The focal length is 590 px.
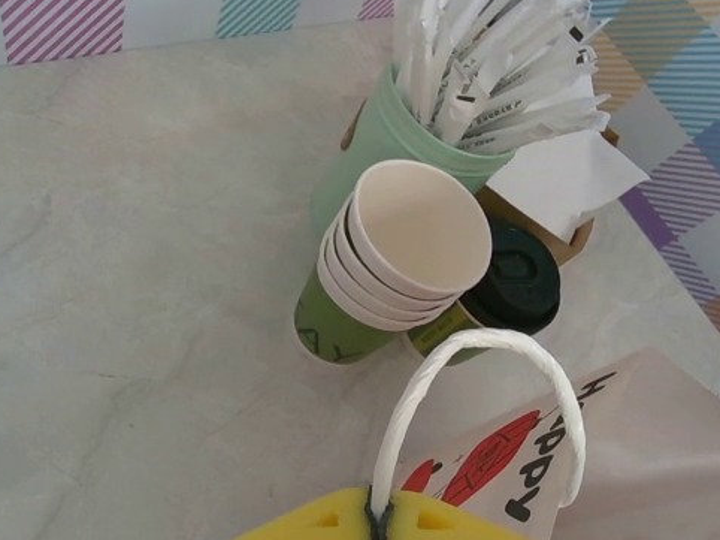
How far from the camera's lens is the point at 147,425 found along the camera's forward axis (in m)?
0.370

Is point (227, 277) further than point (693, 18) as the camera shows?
No

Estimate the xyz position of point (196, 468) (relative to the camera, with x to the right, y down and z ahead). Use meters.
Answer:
(-0.104, 0.127, 0.369)

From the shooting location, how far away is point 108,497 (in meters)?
0.342

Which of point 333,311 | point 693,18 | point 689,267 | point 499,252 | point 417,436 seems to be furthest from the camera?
point 689,267

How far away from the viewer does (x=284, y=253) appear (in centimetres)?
47.4

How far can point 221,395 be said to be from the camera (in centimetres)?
39.9

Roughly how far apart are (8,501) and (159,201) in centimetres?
22.7

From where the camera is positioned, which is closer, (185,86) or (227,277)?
(227,277)

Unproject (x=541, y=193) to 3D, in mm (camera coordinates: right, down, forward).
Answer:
(179, -74, 576)

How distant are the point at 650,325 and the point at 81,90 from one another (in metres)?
0.584

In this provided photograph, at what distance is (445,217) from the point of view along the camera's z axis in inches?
14.20

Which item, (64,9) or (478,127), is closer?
(478,127)

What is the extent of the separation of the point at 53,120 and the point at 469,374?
38.1 cm

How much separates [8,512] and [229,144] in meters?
0.314

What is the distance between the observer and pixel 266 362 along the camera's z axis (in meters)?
0.423

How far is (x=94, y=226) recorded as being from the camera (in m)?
0.422

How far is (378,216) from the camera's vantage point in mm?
353

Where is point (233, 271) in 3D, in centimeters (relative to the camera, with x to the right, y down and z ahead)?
(-9.5, 0.2, 44.8)

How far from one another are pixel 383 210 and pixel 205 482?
20.4 cm

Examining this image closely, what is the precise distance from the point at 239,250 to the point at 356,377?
0.437ft

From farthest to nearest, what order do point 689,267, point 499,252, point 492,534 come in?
1. point 689,267
2. point 499,252
3. point 492,534

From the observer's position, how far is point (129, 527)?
0.339 m
